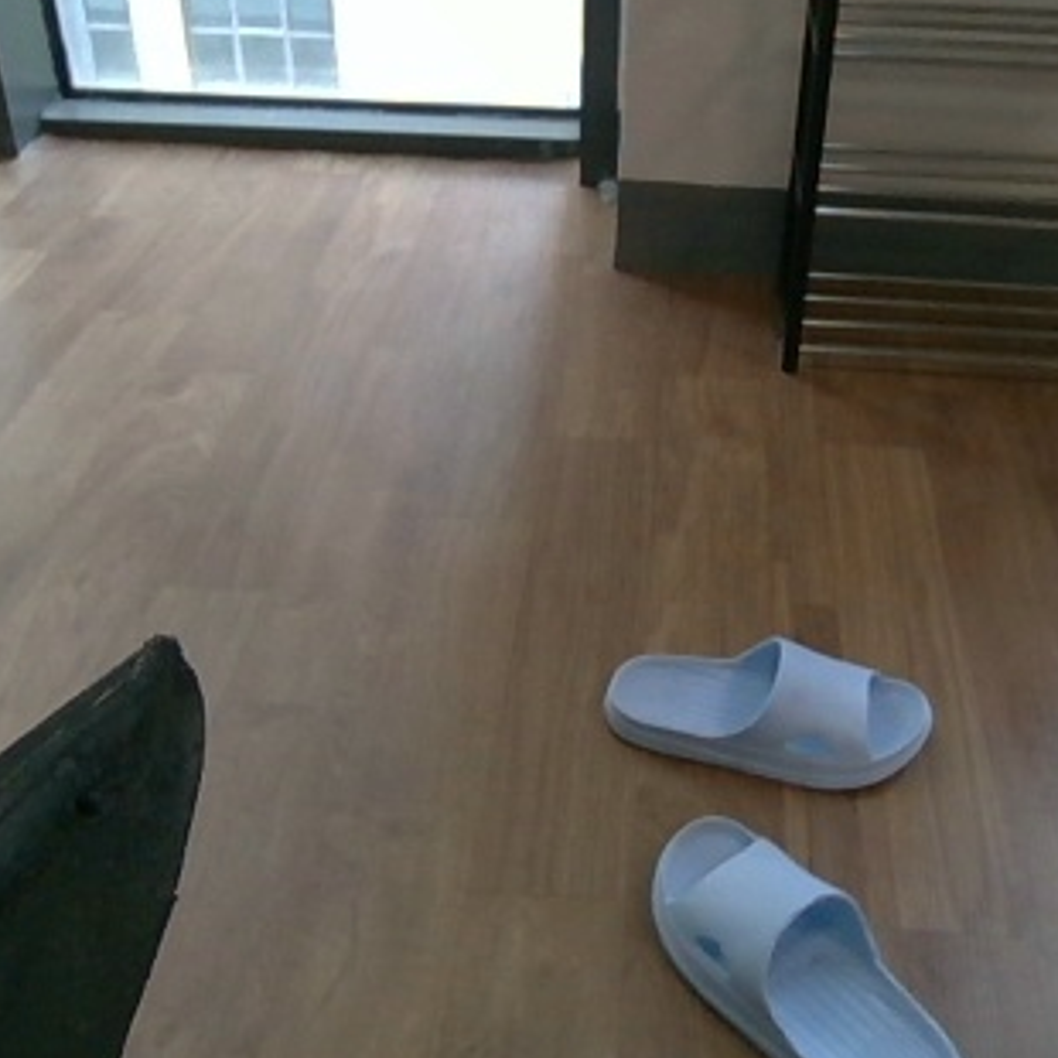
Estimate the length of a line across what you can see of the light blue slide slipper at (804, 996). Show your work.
Actual size ≈ 8.2 cm
Edge pixels: (759, 1045), (868, 927)
Size in pixels = √((868 − 759)² + (1045 − 927)²) = 161 px
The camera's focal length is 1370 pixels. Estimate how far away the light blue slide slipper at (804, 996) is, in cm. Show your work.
Depth = focal length × actual size / size in pixels = 1370 × 8.2 / 161 = 69.8 cm
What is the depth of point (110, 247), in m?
1.456
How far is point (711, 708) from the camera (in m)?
0.840
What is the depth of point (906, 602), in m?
0.958
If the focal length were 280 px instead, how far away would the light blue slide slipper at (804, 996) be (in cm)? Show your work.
Depth = focal length × actual size / size in pixels = 280 × 8.2 / 161 = 14.3 cm
